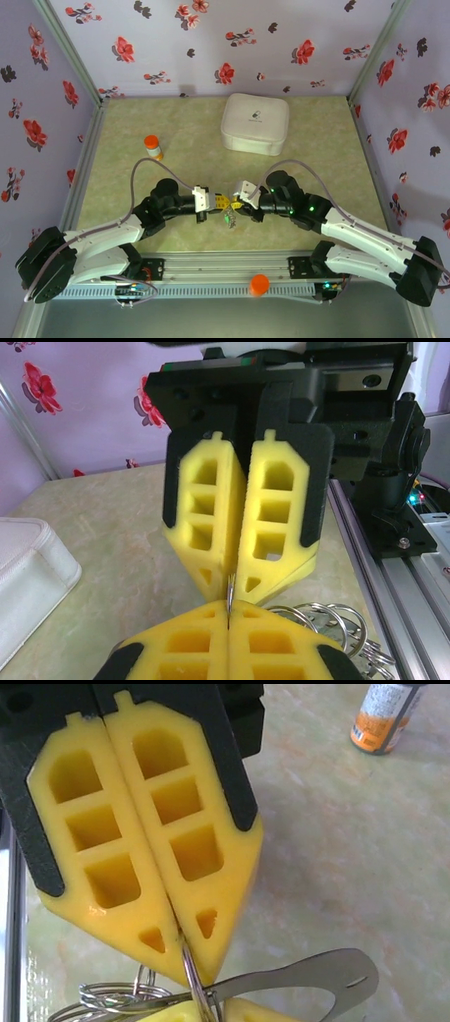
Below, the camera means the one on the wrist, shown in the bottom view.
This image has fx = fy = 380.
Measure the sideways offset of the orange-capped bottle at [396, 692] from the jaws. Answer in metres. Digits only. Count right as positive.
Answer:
+0.184
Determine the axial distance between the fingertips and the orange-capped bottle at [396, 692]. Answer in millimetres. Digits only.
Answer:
341
